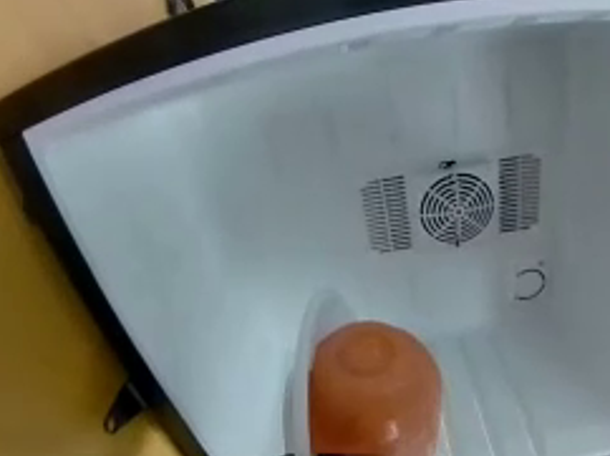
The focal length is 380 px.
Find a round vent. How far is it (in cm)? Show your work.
Position in the image: (460, 207)
Edges: (431, 234), (485, 181)
Size in the image = √((485 − 431)² + (234 − 181)²) = 76 px
Real size ≈ 8.2 cm
Depth = focal length × real size ÷ size in the image = 380 × 8.2 ÷ 76 = 41.0 cm
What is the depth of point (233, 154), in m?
0.376
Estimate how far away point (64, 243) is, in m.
0.203
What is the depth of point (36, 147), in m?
0.175
